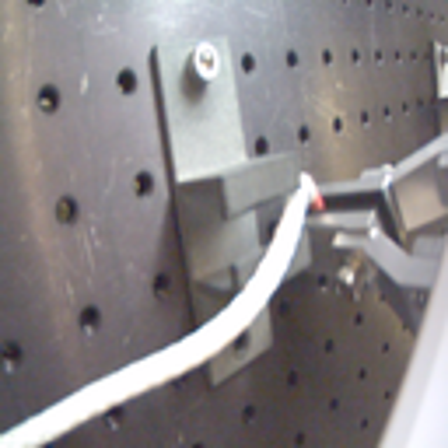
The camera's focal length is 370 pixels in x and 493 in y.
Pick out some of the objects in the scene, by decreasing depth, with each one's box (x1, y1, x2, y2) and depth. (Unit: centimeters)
- silver screw: [192, 42, 220, 84], 11.5 cm
- gray metal bracket: [154, 38, 298, 385], 9.6 cm

